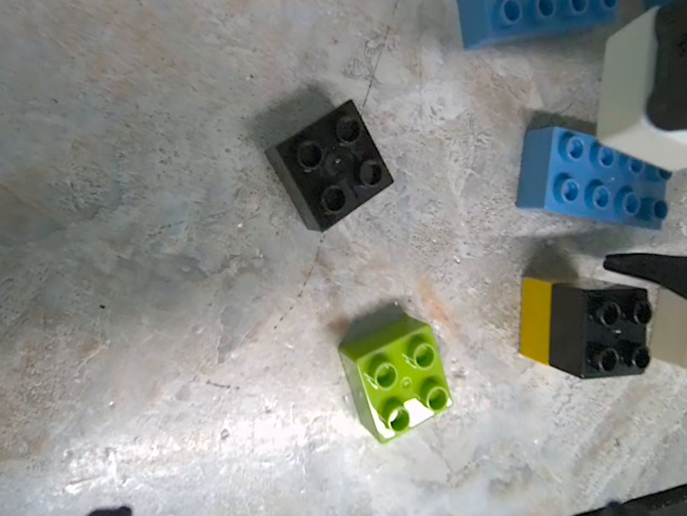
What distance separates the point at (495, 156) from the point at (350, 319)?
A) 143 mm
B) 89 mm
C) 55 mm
B)

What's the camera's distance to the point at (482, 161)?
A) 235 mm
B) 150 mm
A)

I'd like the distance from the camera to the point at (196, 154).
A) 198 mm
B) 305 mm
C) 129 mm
A)

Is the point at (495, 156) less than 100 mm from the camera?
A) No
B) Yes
A)

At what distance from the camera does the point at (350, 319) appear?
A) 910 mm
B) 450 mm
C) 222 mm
C)

